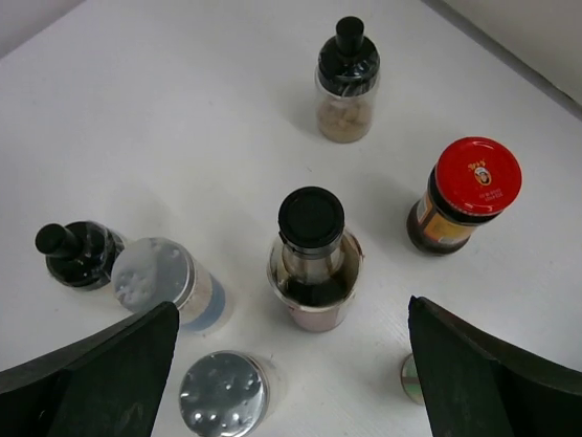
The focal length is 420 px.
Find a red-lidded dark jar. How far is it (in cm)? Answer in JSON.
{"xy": [475, 177], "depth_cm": 31.8}
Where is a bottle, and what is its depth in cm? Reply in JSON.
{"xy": [348, 72], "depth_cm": 37.7}
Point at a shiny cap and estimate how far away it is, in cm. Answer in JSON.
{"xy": [224, 397], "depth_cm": 26.5}
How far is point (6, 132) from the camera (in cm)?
50.2
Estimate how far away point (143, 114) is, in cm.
50.1
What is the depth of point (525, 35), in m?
0.487
